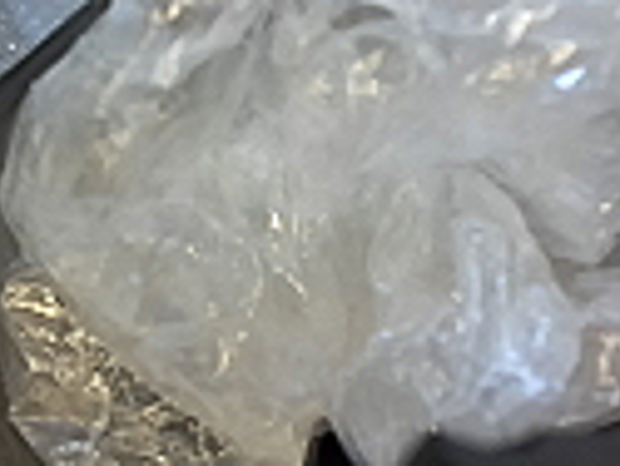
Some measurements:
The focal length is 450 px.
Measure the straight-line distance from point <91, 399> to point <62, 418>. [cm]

1.0 cm.

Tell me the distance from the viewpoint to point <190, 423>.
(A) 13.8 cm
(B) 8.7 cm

A

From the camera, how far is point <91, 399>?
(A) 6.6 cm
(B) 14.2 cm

B

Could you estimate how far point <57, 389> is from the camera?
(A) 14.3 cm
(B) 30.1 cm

A

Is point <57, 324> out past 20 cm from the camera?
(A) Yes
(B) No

B

